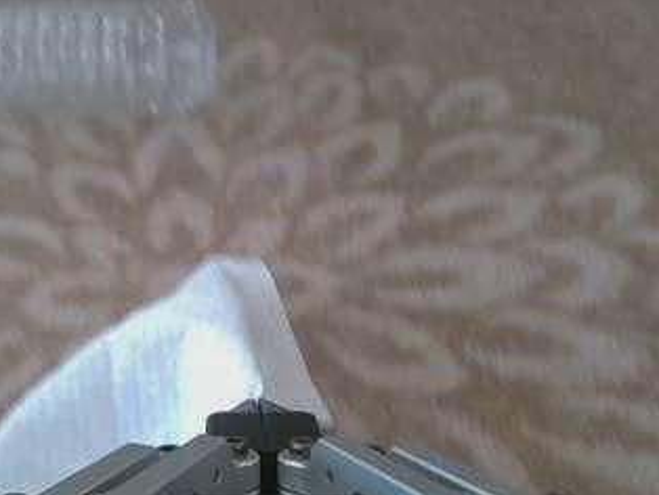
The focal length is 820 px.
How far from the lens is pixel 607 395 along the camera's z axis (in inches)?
11.93

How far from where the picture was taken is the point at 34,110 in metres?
0.426

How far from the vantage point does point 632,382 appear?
308mm

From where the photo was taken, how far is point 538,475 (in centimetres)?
27.6

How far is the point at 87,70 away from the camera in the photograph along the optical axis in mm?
415

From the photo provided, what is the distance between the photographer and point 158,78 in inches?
16.77

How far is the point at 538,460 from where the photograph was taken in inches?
11.04
